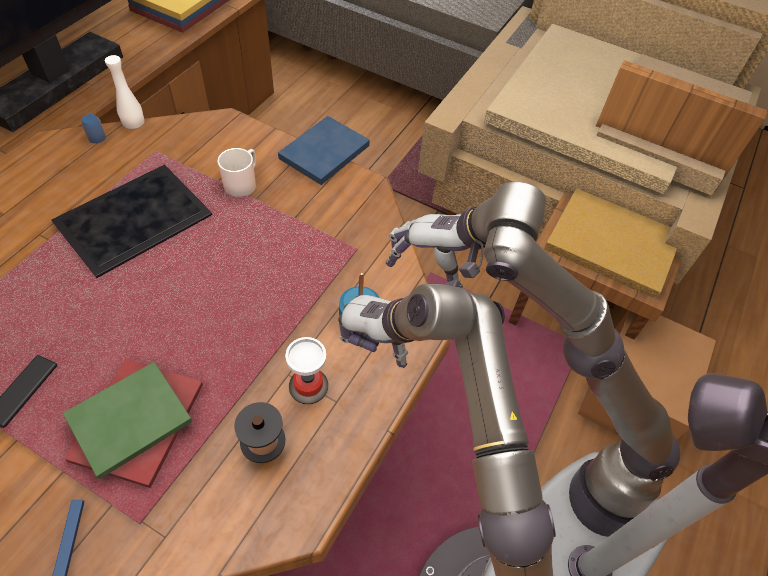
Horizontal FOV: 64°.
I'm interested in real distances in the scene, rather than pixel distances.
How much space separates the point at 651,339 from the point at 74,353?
1902 millimetres

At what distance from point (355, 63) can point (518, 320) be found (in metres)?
1.665

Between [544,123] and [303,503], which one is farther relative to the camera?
[544,123]

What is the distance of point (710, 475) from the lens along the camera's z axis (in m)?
0.822

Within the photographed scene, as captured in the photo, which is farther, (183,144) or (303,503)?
(183,144)

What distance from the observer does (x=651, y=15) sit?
99.05 inches

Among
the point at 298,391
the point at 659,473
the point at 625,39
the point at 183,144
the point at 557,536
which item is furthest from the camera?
the point at 625,39

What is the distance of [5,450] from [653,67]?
255.7cm

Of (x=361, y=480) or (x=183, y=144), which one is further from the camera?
(x=183, y=144)

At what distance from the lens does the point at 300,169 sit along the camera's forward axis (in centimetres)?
192.2

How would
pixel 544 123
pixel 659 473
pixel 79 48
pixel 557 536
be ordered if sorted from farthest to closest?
1. pixel 79 48
2. pixel 544 123
3. pixel 557 536
4. pixel 659 473

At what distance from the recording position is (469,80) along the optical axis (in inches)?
100.07

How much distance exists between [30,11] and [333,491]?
1927mm

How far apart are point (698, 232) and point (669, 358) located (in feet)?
1.516

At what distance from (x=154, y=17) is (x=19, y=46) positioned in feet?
2.254

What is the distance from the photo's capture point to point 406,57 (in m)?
3.086

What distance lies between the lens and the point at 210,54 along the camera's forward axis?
9.175 ft

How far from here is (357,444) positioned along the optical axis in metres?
1.427

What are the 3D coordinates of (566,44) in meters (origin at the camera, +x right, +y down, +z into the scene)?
(0.764, -1.020, 2.595)

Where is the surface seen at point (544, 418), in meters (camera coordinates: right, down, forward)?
(0.606, 0.492, 2.337)

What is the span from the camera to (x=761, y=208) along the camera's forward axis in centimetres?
308.9

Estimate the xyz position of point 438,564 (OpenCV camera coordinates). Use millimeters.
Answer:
(174, 885, 1982)

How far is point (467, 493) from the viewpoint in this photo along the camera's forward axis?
2154 mm
